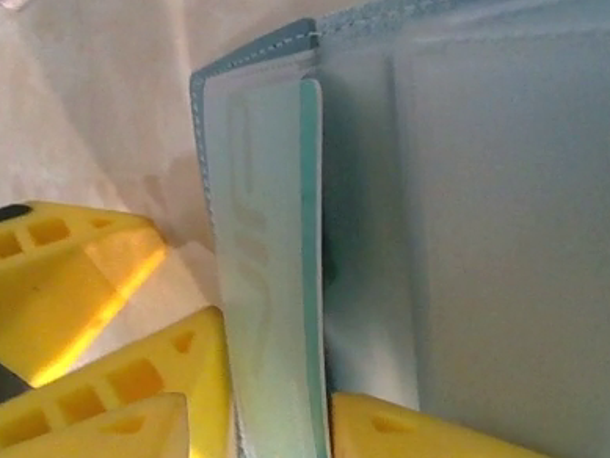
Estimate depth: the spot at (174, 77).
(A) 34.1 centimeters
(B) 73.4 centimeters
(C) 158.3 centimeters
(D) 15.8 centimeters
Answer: (D)
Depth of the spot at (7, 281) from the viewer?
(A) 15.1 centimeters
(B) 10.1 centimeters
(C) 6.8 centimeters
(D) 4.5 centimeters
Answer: (A)
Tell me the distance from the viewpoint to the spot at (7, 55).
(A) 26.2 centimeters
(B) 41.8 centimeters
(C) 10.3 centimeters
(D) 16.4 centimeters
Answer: (A)
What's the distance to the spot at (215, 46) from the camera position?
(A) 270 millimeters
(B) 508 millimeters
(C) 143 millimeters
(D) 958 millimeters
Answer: (C)
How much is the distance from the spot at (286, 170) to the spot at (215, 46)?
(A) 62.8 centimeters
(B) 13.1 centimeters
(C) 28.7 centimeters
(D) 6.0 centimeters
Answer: (D)
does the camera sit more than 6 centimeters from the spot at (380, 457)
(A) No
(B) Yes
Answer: (B)
